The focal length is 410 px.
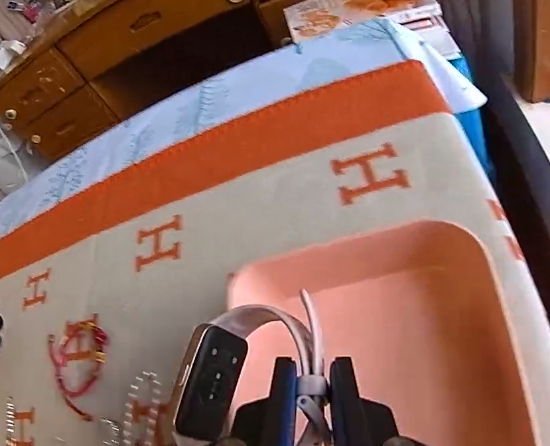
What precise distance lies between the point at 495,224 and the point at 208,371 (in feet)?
0.603

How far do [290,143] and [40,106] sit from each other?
103.0cm

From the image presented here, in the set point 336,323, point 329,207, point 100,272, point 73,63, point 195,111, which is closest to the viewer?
point 336,323

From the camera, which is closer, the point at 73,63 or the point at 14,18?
the point at 73,63

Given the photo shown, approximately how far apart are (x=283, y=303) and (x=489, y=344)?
0.373ft

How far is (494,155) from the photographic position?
0.968m

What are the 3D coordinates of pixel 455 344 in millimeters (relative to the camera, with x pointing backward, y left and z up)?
(-185, -91, -61)

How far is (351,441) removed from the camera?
0.234 feet

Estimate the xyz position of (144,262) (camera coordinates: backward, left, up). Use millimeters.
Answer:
(-319, 107, -31)

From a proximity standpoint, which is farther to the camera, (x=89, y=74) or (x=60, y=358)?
(x=89, y=74)

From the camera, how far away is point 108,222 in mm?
374

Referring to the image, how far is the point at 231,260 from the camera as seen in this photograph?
28.2 cm

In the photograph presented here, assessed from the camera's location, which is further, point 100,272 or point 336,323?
point 100,272

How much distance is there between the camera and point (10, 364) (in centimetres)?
33.4

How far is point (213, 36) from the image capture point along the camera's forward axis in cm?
93.7

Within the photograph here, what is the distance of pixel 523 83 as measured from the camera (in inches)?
26.63

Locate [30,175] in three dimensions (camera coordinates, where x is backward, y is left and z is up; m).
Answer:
(-1.219, 0.847, 0.183)

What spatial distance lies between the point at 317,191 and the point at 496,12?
73.8cm

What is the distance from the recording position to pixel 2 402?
31.4 centimetres

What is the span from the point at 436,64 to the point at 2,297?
0.591 metres

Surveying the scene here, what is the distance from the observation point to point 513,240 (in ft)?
0.679

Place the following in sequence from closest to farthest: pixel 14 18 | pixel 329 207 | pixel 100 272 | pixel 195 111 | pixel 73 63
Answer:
pixel 329 207 < pixel 100 272 < pixel 195 111 < pixel 73 63 < pixel 14 18

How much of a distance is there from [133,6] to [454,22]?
74.6cm
